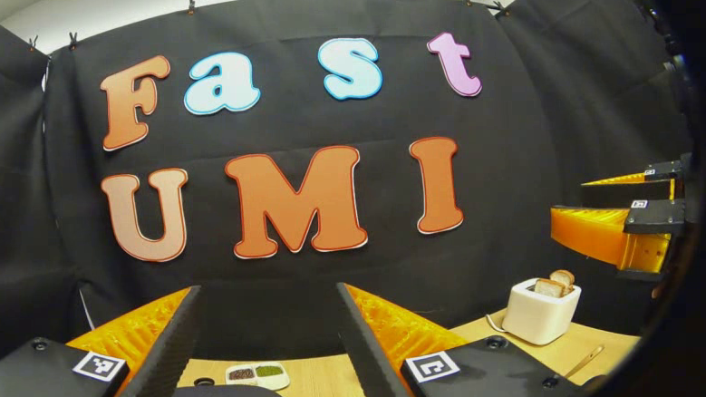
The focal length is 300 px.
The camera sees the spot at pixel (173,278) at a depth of 68.2 cm.
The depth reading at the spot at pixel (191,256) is 68.6 cm.
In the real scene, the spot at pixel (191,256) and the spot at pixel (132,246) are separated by 20.3 cm, point to point.
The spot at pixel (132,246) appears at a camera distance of 66.0 cm.
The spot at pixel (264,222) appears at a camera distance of 70.6 cm.
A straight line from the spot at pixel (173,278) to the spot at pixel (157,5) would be 118.5 cm long.
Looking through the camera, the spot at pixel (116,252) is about 69.2 cm away.
